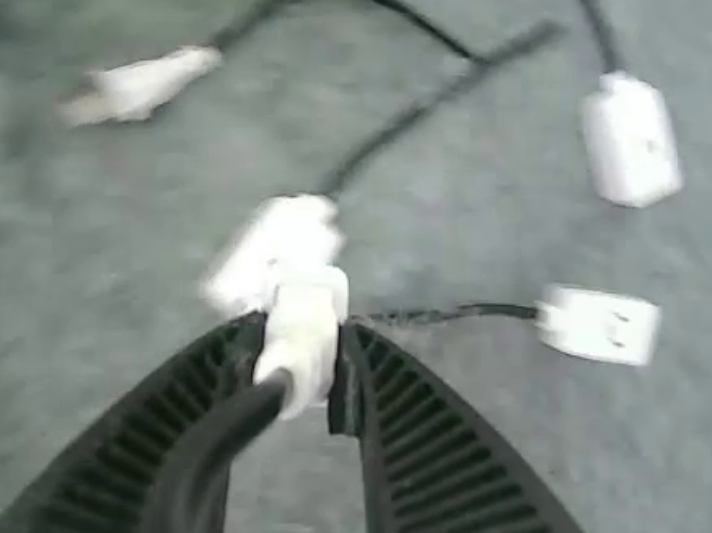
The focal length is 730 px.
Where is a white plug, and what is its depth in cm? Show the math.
Position in the image: (626, 124)
Edges: (614, 72), (644, 205)
Span in pixels = √((644 − 614)² + (205 − 72)²) = 136 px
True span ≈ 6.7 cm
Depth = focal length × true span / span in pixels = 730 × 6.7 / 136 = 36.0 cm
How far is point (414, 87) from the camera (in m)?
0.314
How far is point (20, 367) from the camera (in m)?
0.264
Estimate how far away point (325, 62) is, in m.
0.299
